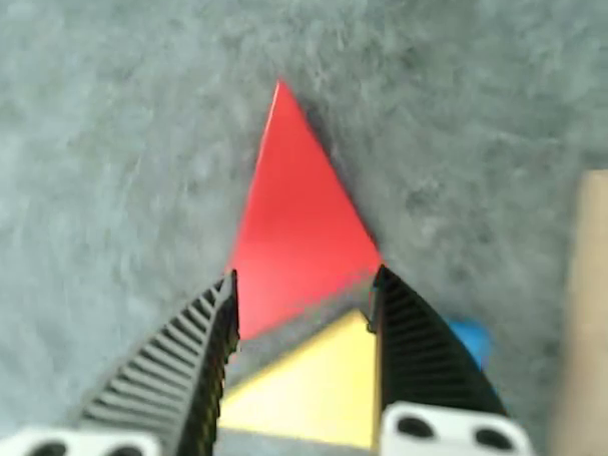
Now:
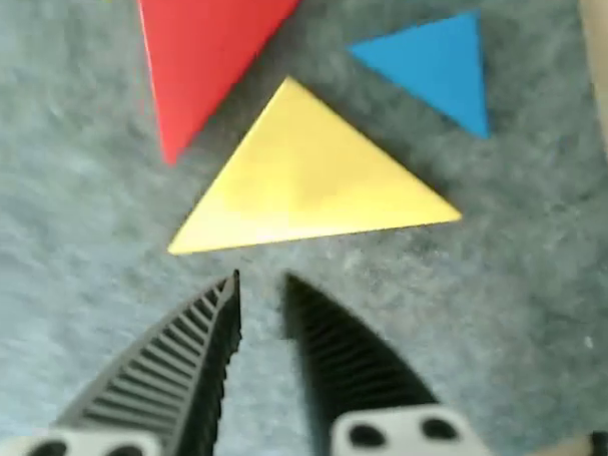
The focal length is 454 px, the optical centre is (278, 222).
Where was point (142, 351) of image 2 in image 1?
on the gripper
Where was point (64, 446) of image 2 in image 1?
on the gripper
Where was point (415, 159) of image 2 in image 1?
hidden
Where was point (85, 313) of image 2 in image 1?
hidden
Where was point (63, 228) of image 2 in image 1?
[80, 361]
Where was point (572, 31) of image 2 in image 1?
[557, 363]
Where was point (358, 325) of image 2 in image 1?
on the gripper
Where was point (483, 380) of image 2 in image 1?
out of view
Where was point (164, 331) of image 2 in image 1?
on the gripper
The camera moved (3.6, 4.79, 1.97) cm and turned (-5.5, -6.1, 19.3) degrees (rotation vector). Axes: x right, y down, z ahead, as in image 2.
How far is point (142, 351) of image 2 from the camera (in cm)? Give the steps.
Match in image 1: it moves with the camera, so can't triangulate
Depth by eye ≈ 9.2 cm
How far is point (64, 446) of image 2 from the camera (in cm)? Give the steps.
Match in image 1: it moves with the camera, so can't triangulate
Depth by eye ≈ 7.0 cm
